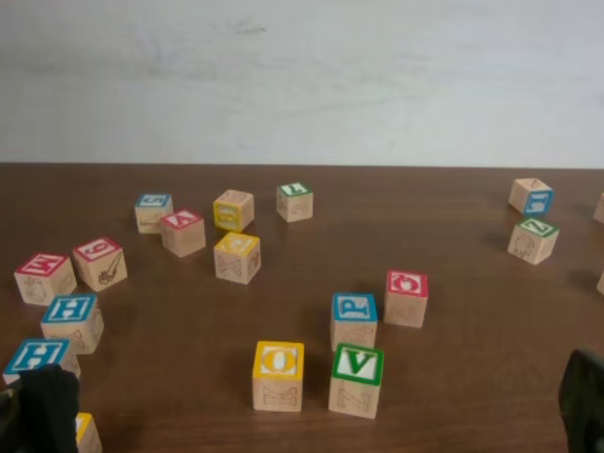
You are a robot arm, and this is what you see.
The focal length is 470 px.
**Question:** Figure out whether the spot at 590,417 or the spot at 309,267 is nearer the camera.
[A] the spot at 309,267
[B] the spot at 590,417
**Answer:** [B] the spot at 590,417

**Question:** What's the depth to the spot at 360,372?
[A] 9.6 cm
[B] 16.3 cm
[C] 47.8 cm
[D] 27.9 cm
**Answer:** [D] 27.9 cm

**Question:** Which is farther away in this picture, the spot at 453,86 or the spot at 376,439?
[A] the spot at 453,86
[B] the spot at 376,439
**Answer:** [A] the spot at 453,86

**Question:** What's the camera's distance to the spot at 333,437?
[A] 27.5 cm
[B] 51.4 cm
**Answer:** [A] 27.5 cm

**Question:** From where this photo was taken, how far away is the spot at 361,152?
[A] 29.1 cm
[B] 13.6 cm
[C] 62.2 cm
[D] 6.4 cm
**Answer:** [C] 62.2 cm

